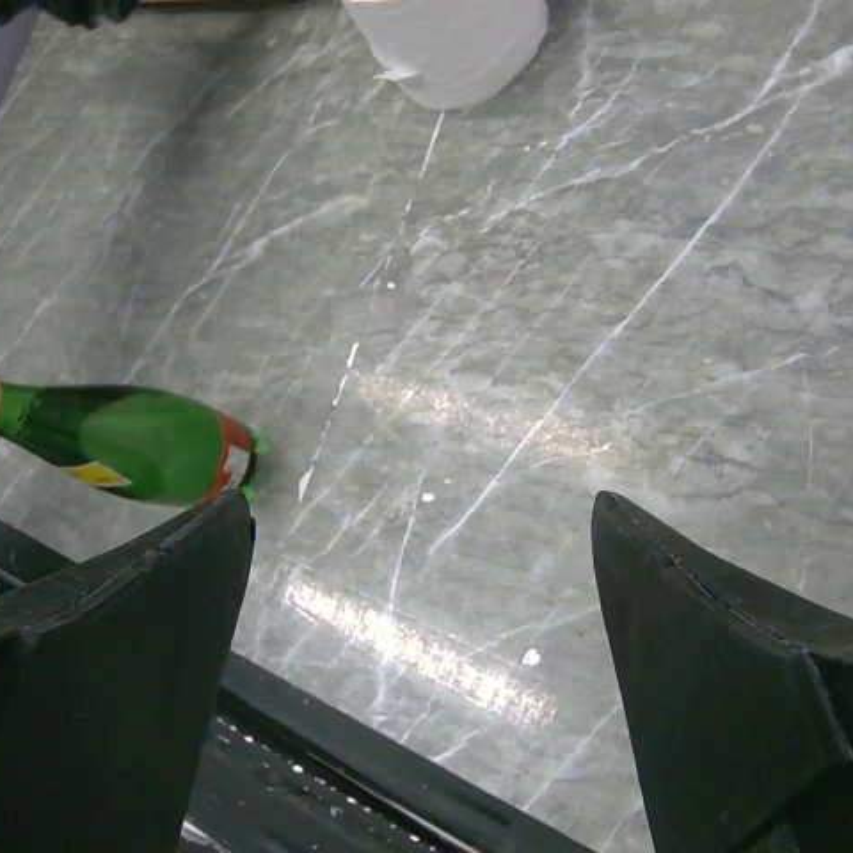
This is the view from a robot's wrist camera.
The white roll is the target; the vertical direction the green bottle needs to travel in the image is up.
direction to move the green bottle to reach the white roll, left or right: right
